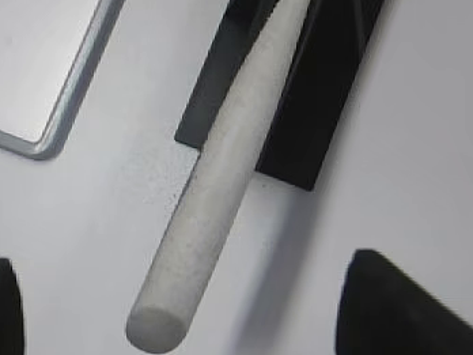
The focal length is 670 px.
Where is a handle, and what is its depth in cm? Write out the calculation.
Location: (188, 255)
Opposite edges: (200, 157), (249, 178)
Apparent size = √((249 − 200)² + (178 − 157)²) = 53 px
Actual size ≈ 1.7 cm
Distance = focal length × actual size / apparent size = 670 × 1.7 / 53 = 21.5 cm
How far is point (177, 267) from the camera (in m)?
0.204
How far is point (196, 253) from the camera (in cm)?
20.6
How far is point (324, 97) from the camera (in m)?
0.356
